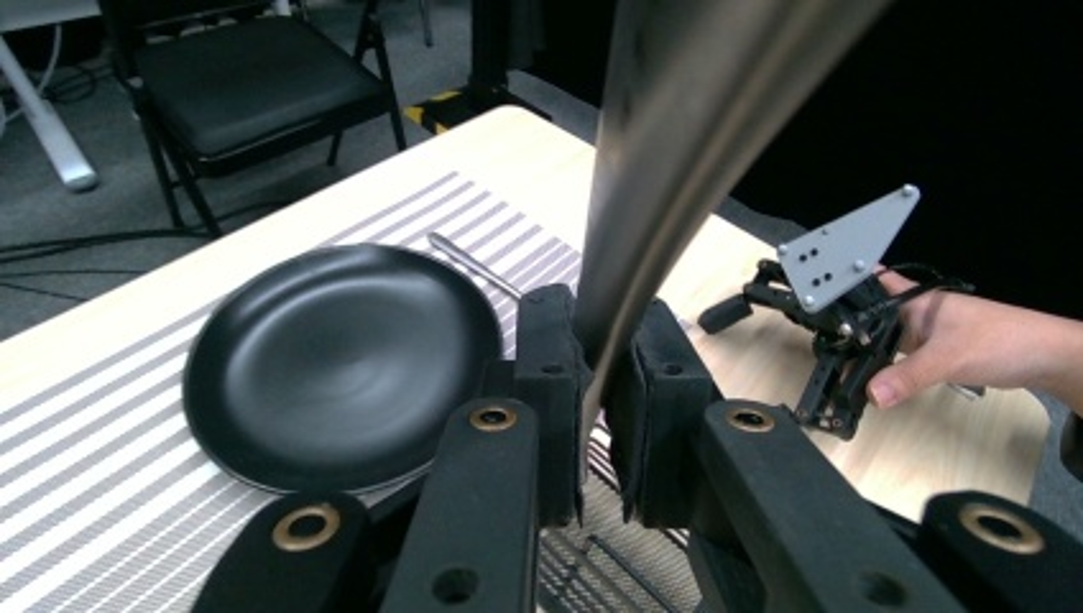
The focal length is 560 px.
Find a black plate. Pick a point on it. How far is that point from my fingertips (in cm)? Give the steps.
Where the fingertips would meet: at (589, 343), depth ≈ 11.4 cm
Black plate: at (340, 353), depth ≈ 39.8 cm
Ahead = object depth − fingertip depth = 39.8 − 11.4 = 28.4 cm
Right of the fingertips ≈ -15.4 cm
Down from the fingertips ≈ 2.6 cm
Total distance = √(ahead² + right² + down²) = √(28.4² + (-15.4)² + 2.6²) = 32.4 cm
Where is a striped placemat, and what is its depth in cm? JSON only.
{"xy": [126, 514], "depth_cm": 32.3}
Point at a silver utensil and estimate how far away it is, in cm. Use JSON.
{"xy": [438, 238], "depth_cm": 49.2}
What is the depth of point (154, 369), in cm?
38.7
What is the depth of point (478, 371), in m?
0.389
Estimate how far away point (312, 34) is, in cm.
115.8
